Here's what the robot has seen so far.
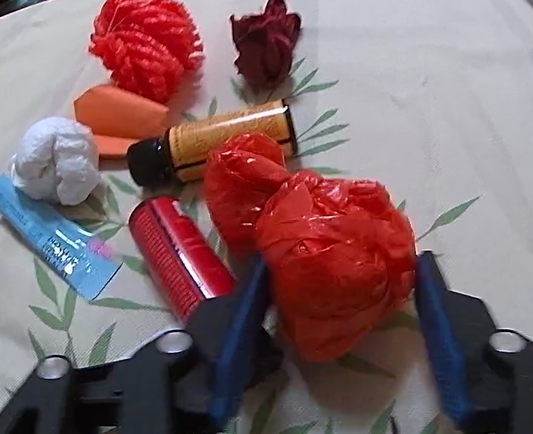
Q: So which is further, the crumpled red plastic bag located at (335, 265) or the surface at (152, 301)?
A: surface at (152, 301)
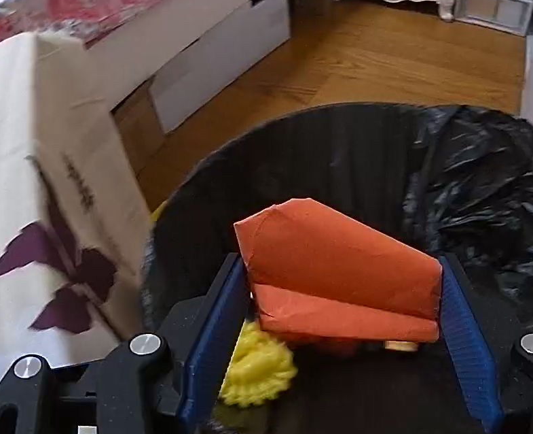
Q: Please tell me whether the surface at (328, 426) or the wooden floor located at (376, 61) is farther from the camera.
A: wooden floor located at (376, 61)
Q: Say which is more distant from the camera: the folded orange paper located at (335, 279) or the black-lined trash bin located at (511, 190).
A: black-lined trash bin
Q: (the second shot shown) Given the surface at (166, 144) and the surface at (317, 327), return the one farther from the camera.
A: surface at (166, 144)
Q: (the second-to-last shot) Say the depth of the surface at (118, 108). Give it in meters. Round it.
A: 0.19
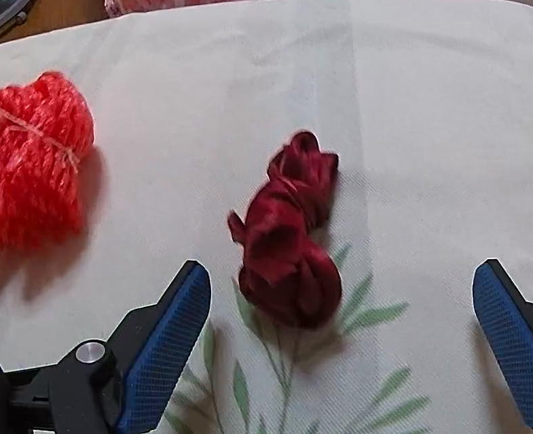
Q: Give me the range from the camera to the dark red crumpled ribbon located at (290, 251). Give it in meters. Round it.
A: 0.11
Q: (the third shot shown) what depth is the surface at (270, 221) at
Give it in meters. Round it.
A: 0.11
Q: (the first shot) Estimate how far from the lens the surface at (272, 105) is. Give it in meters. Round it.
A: 0.16
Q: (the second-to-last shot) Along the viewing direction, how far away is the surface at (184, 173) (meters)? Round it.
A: 1.08
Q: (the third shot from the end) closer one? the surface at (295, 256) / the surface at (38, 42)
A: surface at (295, 256)
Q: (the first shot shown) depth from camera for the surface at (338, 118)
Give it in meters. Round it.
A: 0.18
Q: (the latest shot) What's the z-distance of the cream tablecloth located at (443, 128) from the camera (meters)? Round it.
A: 0.16
